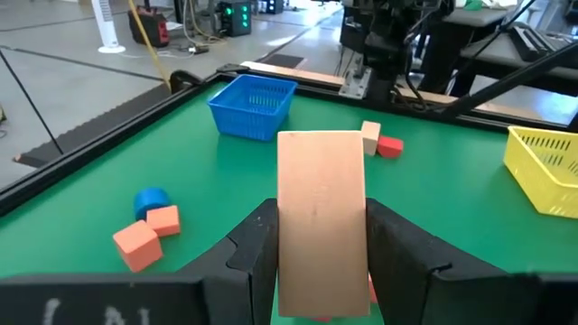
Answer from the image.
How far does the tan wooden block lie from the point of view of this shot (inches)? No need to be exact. Around 4 in
